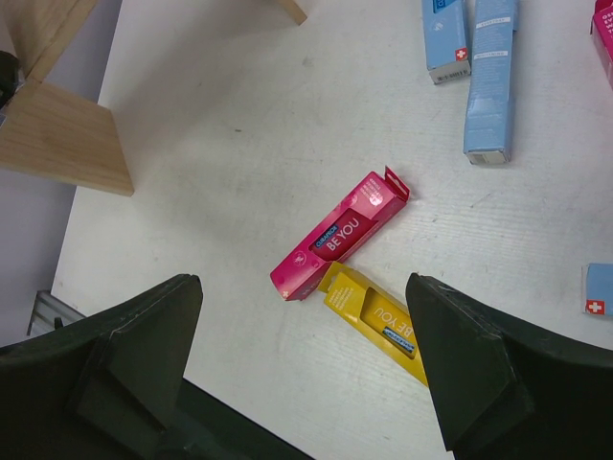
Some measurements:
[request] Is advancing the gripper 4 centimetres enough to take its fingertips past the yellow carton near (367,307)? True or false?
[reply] false
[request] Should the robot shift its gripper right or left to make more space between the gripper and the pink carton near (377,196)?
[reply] left
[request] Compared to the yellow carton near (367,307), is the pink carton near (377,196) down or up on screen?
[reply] up
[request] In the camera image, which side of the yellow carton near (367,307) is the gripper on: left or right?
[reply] left
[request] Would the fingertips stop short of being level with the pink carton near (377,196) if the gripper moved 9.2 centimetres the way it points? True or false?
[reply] true
